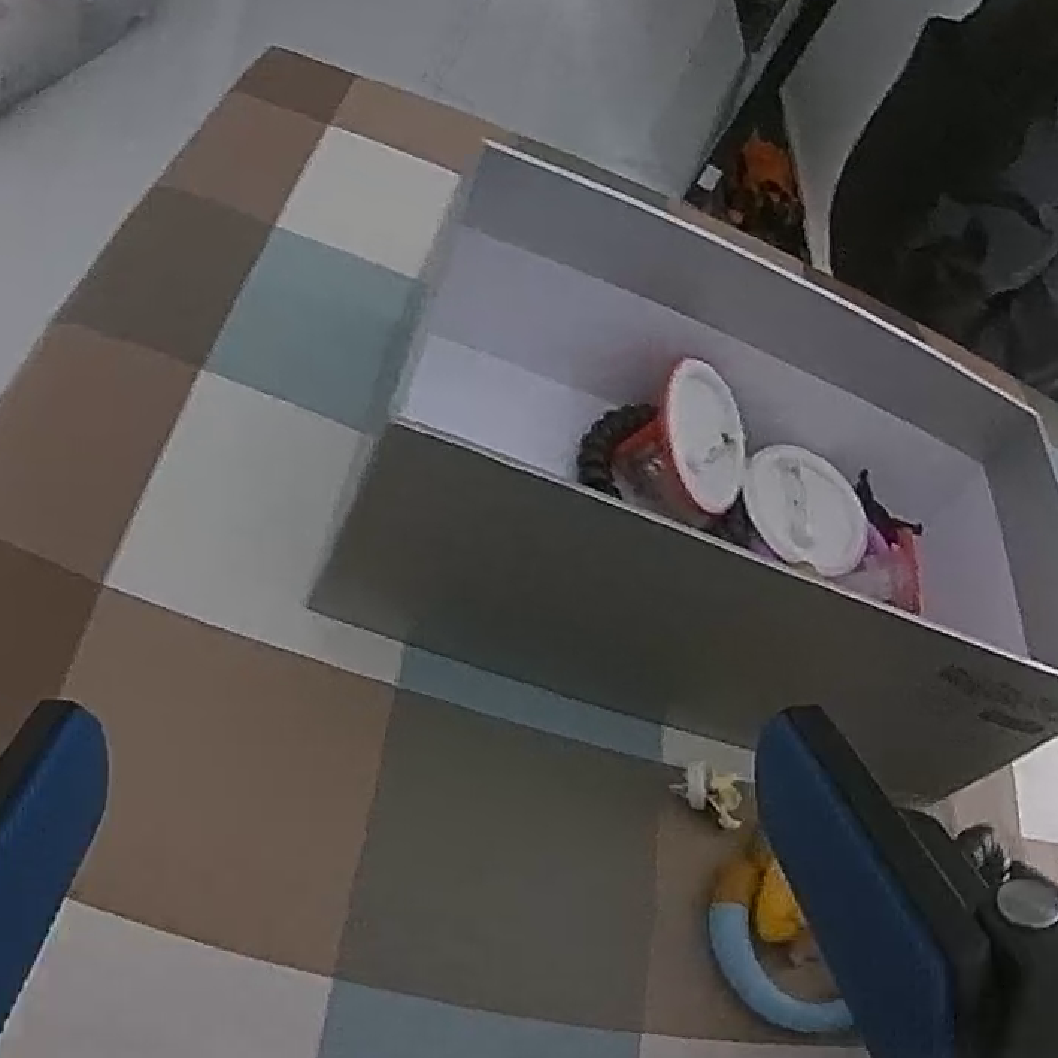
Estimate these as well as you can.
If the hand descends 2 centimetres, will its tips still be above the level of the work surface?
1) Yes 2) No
1

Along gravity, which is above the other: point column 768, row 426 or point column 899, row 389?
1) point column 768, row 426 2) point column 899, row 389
2

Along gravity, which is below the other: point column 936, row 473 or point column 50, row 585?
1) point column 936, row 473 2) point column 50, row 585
2

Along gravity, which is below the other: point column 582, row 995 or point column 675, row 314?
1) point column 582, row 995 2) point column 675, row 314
1

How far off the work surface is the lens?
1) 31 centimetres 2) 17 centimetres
2

